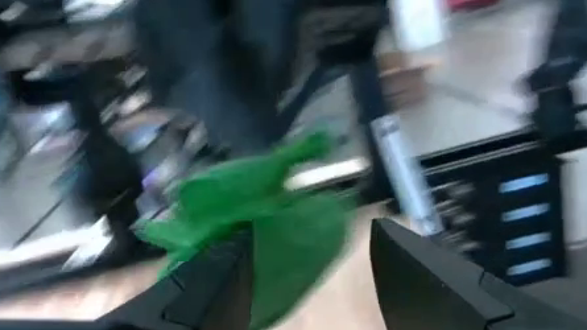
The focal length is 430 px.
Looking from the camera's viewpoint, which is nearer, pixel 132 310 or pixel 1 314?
pixel 132 310

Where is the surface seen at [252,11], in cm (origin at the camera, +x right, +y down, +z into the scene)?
(-1.8, -6.7, 18.5)

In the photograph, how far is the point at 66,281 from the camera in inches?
22.29

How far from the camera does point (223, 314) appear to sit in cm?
6.6

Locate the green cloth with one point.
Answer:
(261, 221)

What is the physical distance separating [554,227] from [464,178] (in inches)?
5.68

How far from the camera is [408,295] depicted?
8.4cm

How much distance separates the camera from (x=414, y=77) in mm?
3872

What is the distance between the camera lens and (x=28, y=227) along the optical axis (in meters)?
3.17

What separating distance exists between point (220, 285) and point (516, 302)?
45mm

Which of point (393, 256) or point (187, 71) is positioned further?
point (187, 71)

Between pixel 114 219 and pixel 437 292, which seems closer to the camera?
pixel 437 292

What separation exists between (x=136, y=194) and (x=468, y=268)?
53.4 centimetres

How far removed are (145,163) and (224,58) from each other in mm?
422

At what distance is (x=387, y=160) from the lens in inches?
20.60

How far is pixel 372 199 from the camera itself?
0.56m

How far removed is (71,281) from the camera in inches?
22.28

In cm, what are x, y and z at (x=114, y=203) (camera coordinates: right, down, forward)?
(-23.1, 5.0, 53.9)
